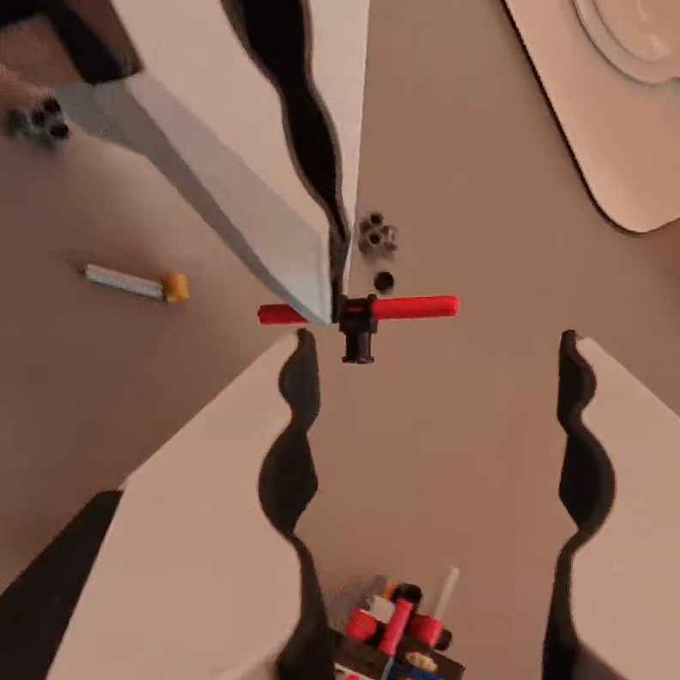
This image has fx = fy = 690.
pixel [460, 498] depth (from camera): 10.5 in
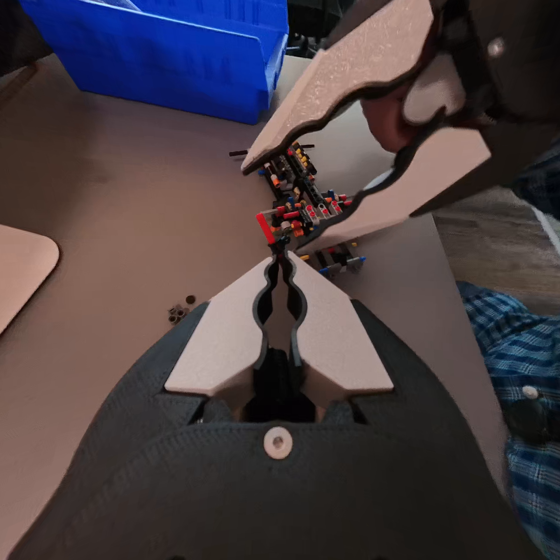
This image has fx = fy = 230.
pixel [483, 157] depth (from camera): 4.2 in
